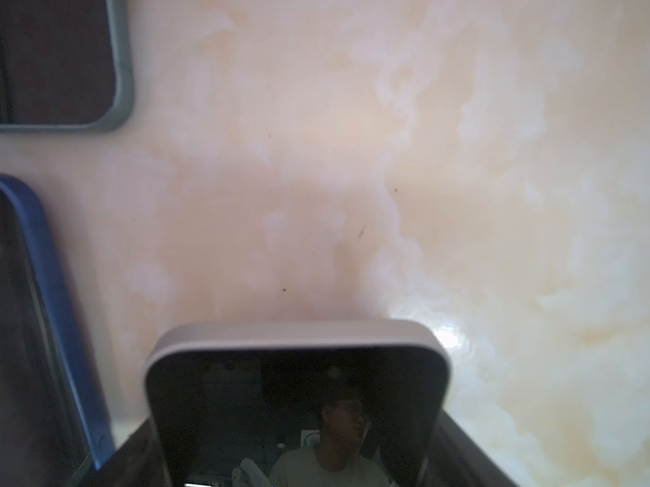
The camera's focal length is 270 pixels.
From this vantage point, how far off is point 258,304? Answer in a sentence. From the lens, point 258,304 is about 9.1 cm away.
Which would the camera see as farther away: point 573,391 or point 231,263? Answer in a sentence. Of point 573,391 and point 231,263, the one sitting further away is point 573,391.
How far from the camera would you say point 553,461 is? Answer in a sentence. Seen from the camera, point 553,461 lies at a depth of 11.7 cm.
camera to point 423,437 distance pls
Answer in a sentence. Seen from the camera, point 423,437 lies at a depth of 7.8 cm.
